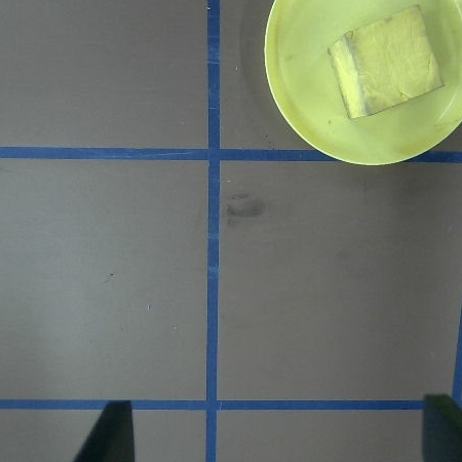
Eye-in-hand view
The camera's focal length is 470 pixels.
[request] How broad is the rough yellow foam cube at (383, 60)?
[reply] It measures about 7 centimetres.
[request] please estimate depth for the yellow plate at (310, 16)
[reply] Roughly 39 centimetres.
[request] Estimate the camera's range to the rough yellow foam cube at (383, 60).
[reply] I'd say 34 centimetres.
